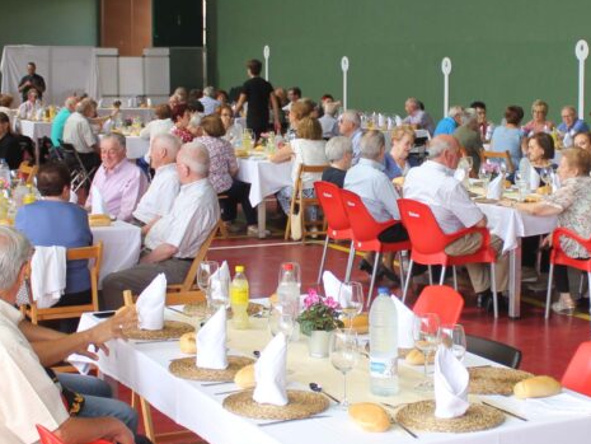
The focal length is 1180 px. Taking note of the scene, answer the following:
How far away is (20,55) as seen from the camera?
23.1 meters

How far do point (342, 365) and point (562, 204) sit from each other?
435cm

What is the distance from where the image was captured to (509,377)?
3.54 metres

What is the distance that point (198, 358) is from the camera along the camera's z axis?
3.73 m

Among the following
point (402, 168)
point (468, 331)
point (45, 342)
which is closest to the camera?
point (45, 342)

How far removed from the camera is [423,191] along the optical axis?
759 centimetres

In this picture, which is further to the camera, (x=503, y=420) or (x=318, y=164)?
(x=318, y=164)

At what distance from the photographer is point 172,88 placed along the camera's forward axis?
976 inches

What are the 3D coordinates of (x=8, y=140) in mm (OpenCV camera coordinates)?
(-2844, -806, 11929)

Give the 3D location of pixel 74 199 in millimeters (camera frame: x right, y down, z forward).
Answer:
(-1449, -150, 7869)

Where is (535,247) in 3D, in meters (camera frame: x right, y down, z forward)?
(1.83, 0.19, 8.91)

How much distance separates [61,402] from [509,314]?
4819 mm

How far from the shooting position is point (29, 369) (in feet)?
10.9

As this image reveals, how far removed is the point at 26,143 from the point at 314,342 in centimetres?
955

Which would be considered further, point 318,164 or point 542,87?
point 542,87

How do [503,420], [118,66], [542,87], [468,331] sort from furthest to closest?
[118,66]
[542,87]
[468,331]
[503,420]

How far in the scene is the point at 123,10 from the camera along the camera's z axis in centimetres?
2637

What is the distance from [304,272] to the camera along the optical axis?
9.42 m

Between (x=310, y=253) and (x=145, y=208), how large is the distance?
301 centimetres

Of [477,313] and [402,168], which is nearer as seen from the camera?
[477,313]

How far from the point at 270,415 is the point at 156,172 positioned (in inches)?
181

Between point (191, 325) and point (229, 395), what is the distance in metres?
0.94

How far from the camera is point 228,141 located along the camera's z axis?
11.1 m
